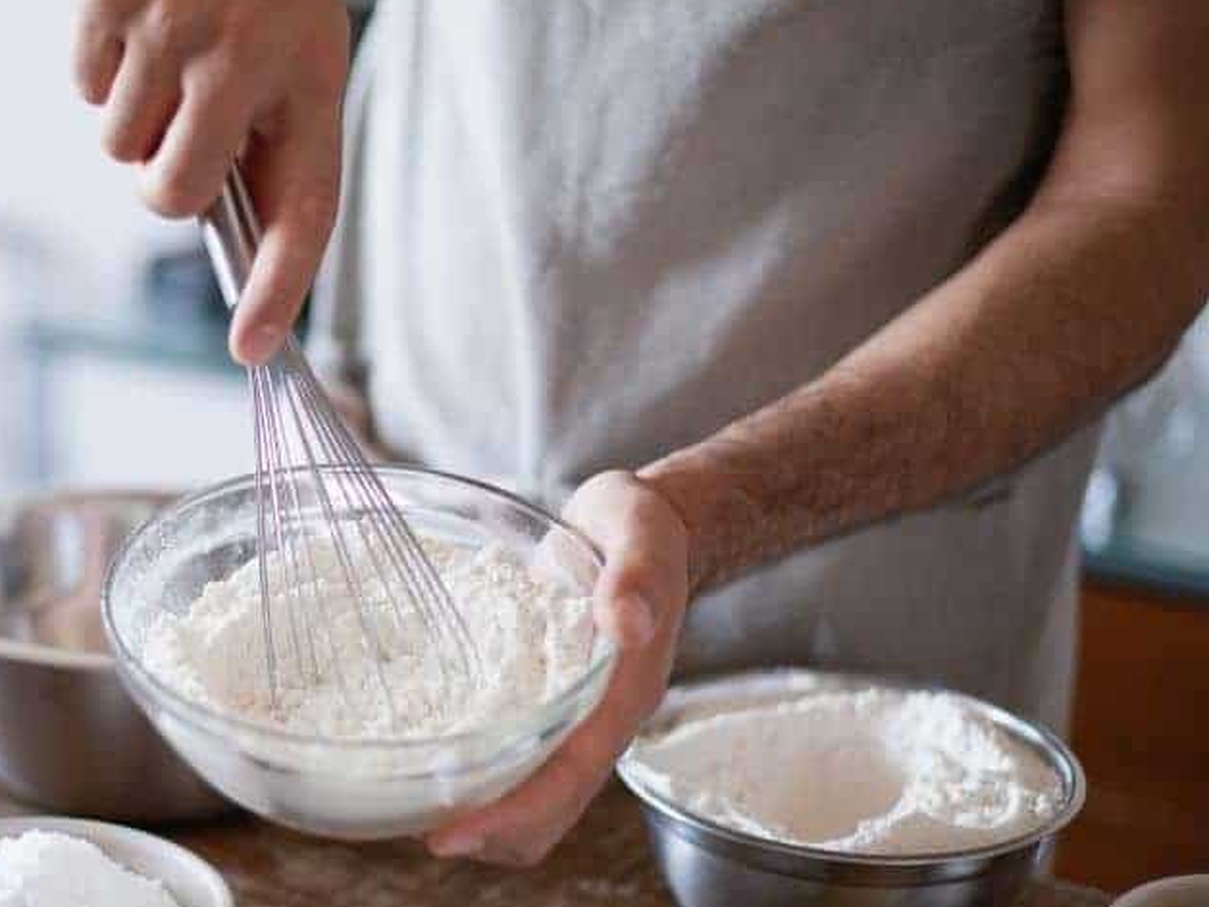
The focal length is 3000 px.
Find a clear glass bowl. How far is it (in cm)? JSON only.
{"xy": [345, 763], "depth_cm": 105.4}
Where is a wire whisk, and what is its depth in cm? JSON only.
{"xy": [332, 528], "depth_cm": 118.2}
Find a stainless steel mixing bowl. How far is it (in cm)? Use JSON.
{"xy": [849, 886], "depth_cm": 122.4}
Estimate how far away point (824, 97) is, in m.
1.47
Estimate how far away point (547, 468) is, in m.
1.56
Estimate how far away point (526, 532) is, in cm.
119.8
